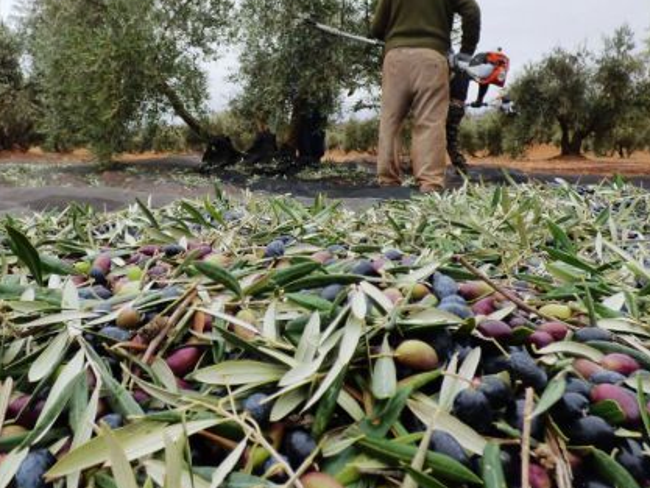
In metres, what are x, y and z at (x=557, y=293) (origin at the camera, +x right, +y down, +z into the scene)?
(0.43, 0.09, 1.16)

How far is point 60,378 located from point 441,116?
7635 mm

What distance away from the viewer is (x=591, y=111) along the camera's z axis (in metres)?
23.0

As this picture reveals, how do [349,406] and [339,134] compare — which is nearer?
[349,406]

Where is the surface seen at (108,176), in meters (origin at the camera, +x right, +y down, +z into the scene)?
(-4.38, -1.36, 11.18)

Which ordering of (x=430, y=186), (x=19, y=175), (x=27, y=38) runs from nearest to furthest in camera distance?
(x=430, y=186)
(x=19, y=175)
(x=27, y=38)

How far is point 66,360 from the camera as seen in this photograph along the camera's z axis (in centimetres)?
82

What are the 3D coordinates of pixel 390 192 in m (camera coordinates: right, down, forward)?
(0.82, -0.67, 7.56)

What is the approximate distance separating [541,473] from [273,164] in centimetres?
1293

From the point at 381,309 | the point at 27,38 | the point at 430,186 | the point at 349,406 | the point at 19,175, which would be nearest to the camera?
the point at 349,406

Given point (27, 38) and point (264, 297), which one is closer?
point (264, 297)

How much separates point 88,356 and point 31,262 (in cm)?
32

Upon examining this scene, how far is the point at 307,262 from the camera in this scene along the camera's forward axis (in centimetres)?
110

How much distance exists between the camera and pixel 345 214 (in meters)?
2.10

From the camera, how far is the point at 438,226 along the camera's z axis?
1.96 meters

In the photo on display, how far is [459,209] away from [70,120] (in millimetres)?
12494

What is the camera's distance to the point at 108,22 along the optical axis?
462 inches

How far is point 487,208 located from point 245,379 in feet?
4.90

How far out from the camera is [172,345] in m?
0.88

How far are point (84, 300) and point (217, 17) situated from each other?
13.0 m

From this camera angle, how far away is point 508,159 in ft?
82.3

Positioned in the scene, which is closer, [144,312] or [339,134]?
[144,312]

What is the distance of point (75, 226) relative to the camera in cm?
165
